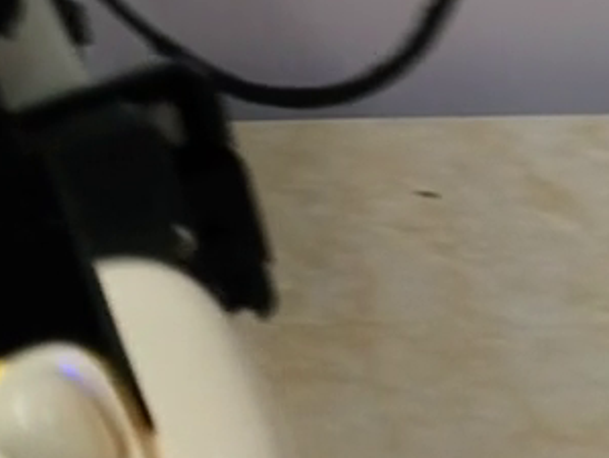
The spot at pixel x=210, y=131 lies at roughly 0.219 m from the camera.
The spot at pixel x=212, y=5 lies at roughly 0.727 m from the camera.
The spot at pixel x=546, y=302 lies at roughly 0.576 m from the camera.
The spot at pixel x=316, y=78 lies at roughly 0.766 m from the camera.
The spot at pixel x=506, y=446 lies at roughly 0.499 m from the camera.
